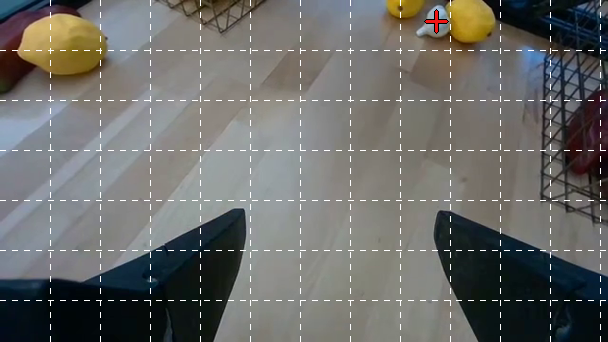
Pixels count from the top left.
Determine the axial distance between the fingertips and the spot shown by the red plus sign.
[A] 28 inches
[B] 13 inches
B
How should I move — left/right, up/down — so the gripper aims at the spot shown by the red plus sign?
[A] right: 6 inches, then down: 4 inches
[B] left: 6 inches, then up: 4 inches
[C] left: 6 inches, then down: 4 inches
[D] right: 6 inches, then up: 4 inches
D
